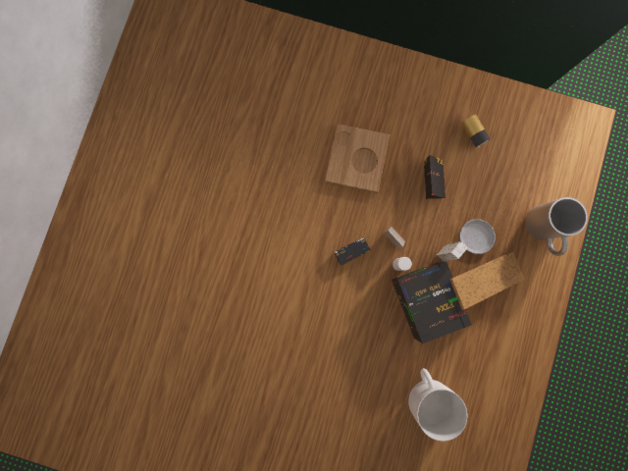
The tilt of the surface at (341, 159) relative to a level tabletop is 0 deg.
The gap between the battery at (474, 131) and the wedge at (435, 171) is 7.1 cm.
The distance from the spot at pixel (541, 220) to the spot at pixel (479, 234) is 11.7 cm.
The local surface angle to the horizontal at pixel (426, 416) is 1 deg.
